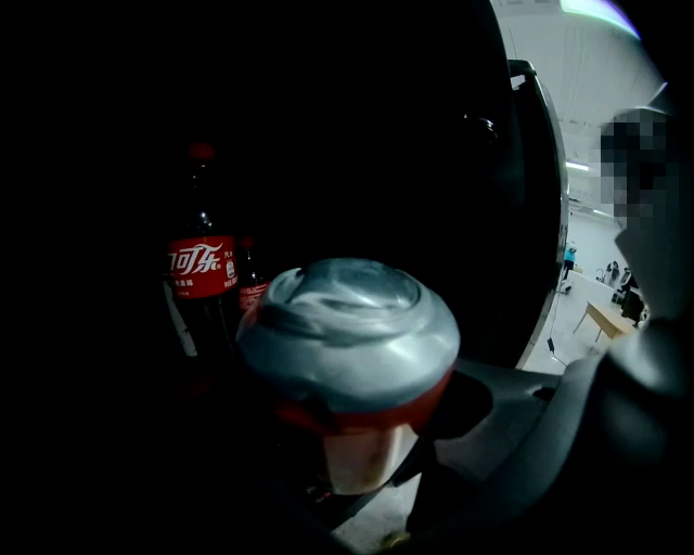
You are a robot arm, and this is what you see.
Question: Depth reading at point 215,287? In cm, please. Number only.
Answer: 10.8

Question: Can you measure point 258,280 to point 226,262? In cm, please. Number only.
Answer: 8.3

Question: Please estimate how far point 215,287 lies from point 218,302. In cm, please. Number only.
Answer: 1.5

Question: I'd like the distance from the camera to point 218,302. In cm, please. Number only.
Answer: 11.5

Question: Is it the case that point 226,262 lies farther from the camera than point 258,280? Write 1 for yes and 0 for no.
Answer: 0

